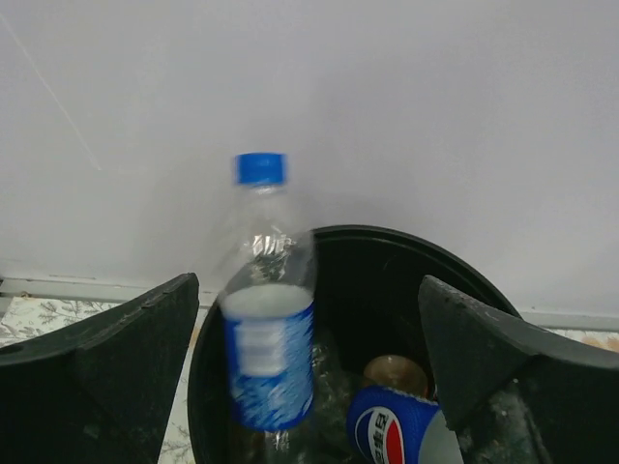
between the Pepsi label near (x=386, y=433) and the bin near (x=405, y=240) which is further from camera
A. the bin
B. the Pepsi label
A. the bin
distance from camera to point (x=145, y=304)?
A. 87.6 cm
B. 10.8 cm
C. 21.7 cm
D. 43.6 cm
B. 10.8 cm
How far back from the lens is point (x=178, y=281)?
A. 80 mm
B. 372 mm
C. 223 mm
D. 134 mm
D. 134 mm
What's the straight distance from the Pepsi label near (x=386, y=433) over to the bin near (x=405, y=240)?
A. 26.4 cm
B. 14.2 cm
B. 14.2 cm
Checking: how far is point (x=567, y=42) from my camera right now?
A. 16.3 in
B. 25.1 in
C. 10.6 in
C. 10.6 in
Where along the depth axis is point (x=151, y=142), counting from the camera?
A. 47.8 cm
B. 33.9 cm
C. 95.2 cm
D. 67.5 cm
B. 33.9 cm
